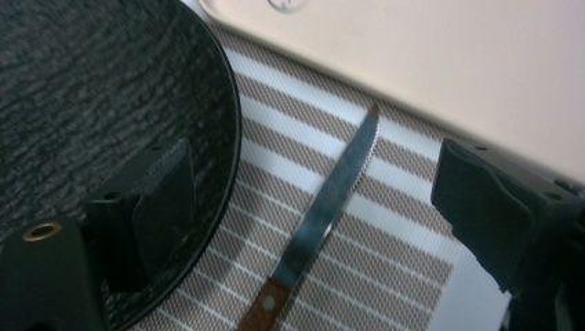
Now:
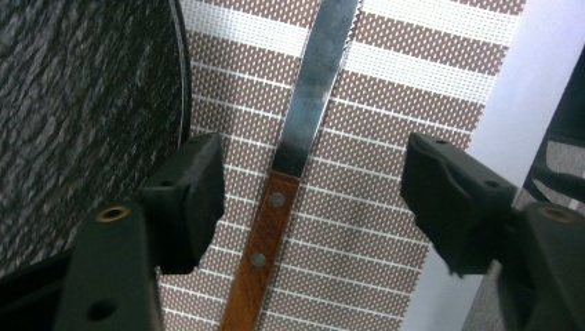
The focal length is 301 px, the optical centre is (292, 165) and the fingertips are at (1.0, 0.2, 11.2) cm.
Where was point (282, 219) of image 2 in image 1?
[268, 323]
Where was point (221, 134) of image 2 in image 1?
[238, 237]
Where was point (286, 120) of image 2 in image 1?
[292, 238]
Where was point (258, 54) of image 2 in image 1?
[285, 187]
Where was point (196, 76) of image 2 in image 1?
[235, 190]
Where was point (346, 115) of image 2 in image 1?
[340, 246]
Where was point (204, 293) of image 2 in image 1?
out of view
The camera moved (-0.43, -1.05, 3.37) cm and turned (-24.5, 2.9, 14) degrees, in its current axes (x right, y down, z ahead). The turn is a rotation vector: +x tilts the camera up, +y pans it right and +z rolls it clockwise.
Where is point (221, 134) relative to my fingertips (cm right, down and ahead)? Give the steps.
Same point in image 1: (238, 237)
Lens distortion: small
Corrected for the turn = (238, 237) rotated by (24.5, -2.9, -14) degrees = (226, 120)
Disparity in y = 120 - 134 = -14 px
Pixels from centre = 120 - 165 = -45 px
Depth = (focal length * move down - pixels from centre * move ahead) / disparity = (301 * (-1.05) - (-45) * 3.37) / (-14) = (-316.05 - (-151.65)) / (-14) = -164.4 / (-14) = 11.7 cm
Right of the camera = (x - centre x) * depth / focal length = (221 - 292) * 11.7 / 301 = -2.8 cm
Down from the camera = (y - centre y) * depth / focal length = (134 - 165) * 11.7 / 301 = -1.2 cm
Offset = (right, down, depth) - fingertips = (-2.8, -1.2, 11.7) - (1.0, 0.2, 11.2) = (-3.8, -1.4, 0.5) cm
Would the fingertips close on that exact spot? maybe
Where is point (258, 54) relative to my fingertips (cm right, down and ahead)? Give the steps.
Same point in image 1: (285, 187)
Lens distortion: small
Corrected for the turn = (285, 187) rotated by (24.5, -2.9, -14) degrees = (258, 58)
Disparity in y = 58 - 54 = 4 px, too small to triangulate
Depth ~ 12.0 cm
Right of the camera = (x - centre x) * depth / focal length = (258 - 292) * 12.0 / 301 = -1.4 cm
Down from the camera = (y - centre y) * depth / focal length = (54 - 165) * 12.0 / 301 = -4.4 cm
Offset = (right, down, depth) - fingertips = (-1.4, -4.4, 12.0) - (1.0, 0.2, 11.2) = (-2.4, -4.6, 0.8) cm
Would the fingertips close on that exact spot? no
